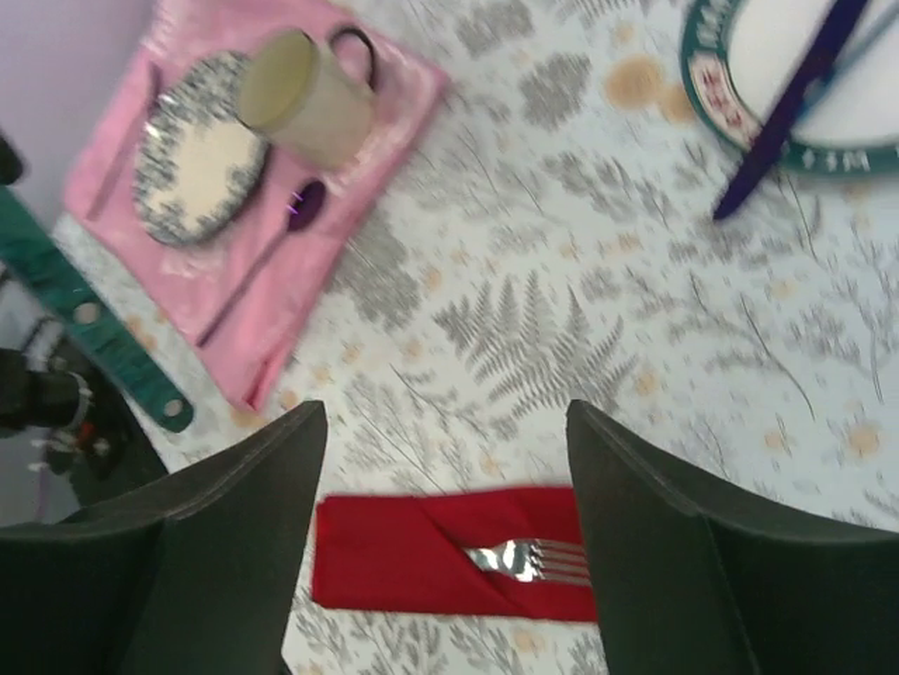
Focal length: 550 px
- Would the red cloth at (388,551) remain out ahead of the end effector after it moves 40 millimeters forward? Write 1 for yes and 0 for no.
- 1
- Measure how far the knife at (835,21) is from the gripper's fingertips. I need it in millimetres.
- 346 millimeters
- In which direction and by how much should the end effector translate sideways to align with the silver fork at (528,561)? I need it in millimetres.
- 52 millimeters to the right
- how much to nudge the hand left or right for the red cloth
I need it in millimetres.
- 44 millimeters to the left
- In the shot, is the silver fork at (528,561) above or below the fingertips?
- below
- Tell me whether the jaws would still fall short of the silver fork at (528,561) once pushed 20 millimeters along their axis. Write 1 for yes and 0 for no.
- 1
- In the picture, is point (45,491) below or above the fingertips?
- below
